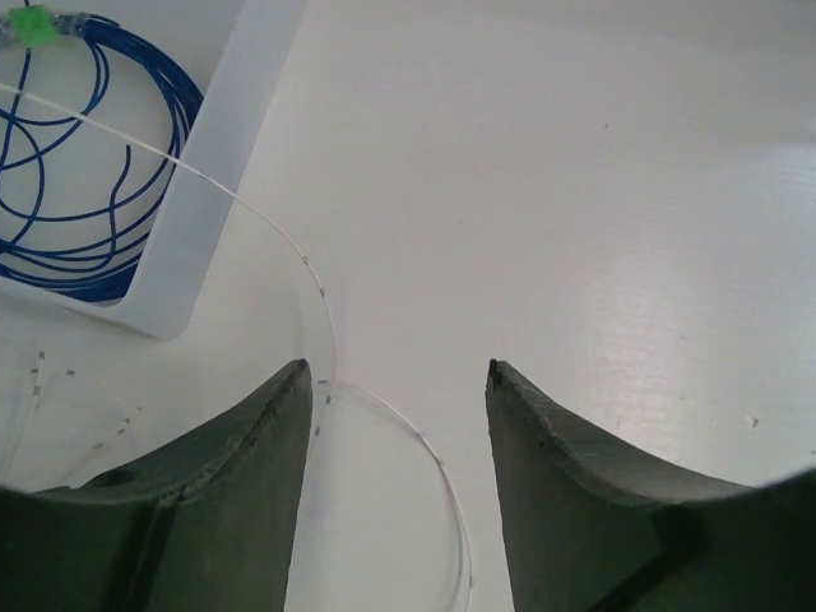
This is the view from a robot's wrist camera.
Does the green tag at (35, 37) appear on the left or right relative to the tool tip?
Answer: left
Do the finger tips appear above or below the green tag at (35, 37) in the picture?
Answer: below
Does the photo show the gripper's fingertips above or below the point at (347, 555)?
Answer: above
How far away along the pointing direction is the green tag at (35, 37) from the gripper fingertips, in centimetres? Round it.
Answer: 17 cm
